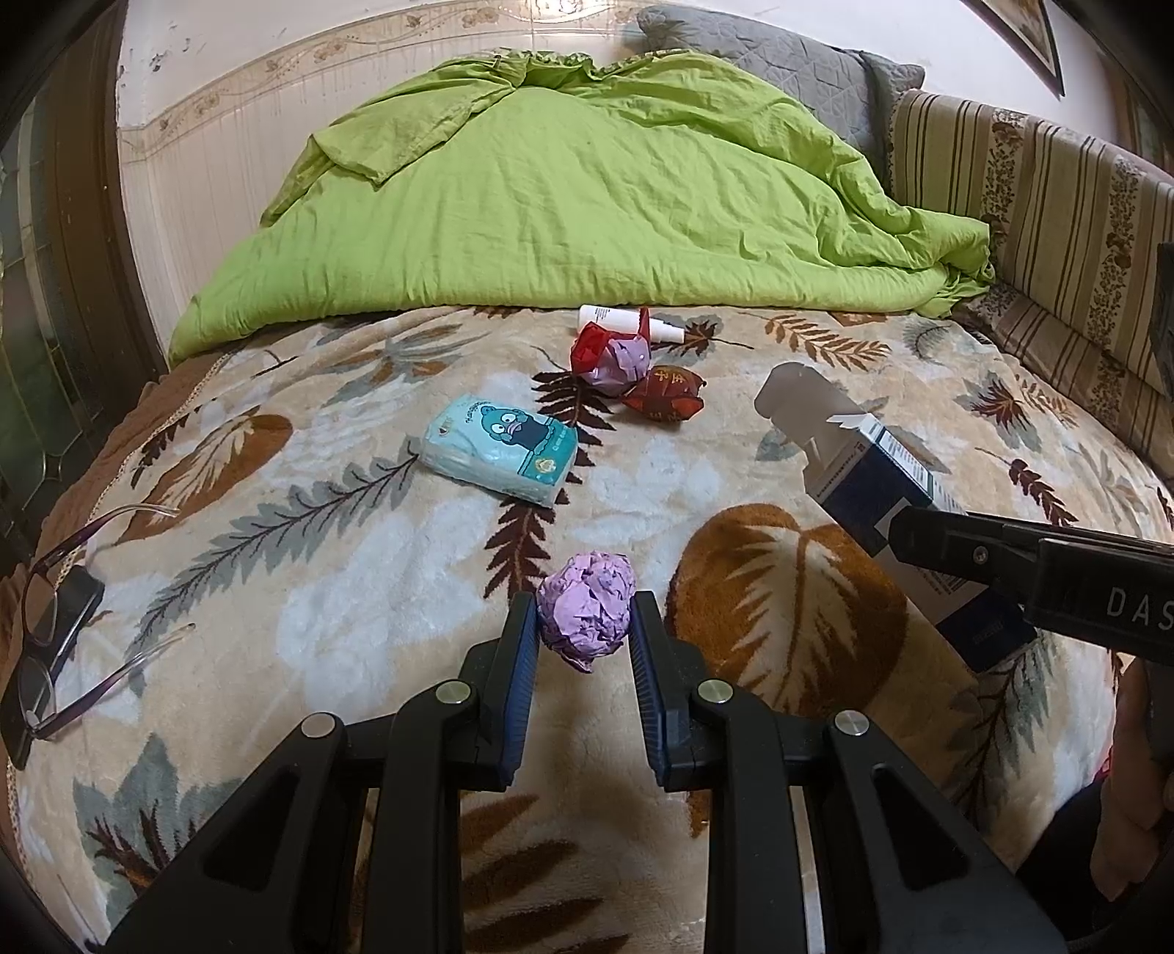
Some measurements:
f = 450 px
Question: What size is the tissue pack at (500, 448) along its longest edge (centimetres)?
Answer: 7.8 cm

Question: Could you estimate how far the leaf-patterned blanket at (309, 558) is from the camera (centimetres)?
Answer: 19.4 cm

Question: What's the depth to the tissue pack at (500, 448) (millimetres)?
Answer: 222 mm

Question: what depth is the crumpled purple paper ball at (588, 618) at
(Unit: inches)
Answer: 4.0 in

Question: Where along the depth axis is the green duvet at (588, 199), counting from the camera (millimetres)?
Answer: 472 mm

